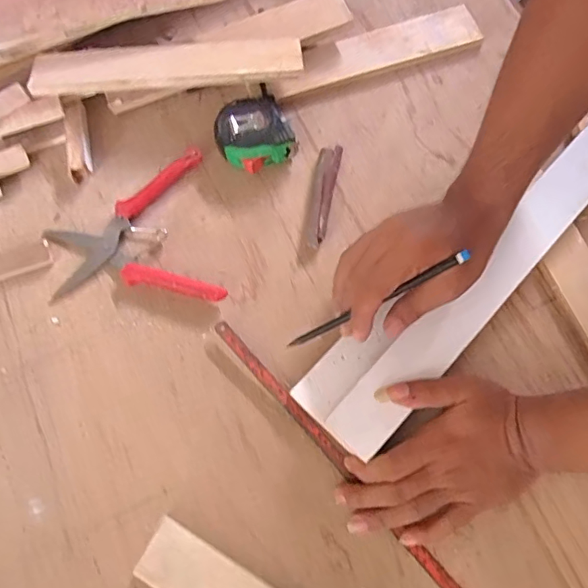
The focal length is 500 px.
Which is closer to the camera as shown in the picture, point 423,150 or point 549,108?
point 549,108

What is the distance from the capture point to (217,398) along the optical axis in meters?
0.44

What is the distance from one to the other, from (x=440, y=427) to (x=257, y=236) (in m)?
0.24

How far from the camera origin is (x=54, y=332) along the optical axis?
1.501 feet

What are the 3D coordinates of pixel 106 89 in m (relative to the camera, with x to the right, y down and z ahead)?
(-0.181, -0.198, 0.485)

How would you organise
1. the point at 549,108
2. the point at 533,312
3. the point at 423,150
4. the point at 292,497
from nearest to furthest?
the point at 549,108 → the point at 292,497 → the point at 533,312 → the point at 423,150

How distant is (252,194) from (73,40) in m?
0.24

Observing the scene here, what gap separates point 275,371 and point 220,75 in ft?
0.95

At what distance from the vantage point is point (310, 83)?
525 millimetres

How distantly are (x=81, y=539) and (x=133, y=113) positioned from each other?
399 millimetres

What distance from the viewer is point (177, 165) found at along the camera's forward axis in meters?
0.49

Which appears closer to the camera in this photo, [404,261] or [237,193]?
[404,261]

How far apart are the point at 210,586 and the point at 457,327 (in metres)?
0.29

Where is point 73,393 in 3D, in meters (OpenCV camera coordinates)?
(-0.196, 0.088, 0.447)

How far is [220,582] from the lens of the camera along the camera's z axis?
1.297ft

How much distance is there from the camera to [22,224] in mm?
486

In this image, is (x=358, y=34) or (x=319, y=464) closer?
(x=319, y=464)

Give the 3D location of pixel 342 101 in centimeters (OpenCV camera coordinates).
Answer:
(5.2, -20.6, 53.8)

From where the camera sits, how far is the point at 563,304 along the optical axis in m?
0.47

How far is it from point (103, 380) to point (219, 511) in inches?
6.07

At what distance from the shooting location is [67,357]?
0.45m

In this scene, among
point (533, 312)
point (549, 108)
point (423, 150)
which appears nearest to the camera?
point (549, 108)

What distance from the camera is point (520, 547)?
42.0 centimetres
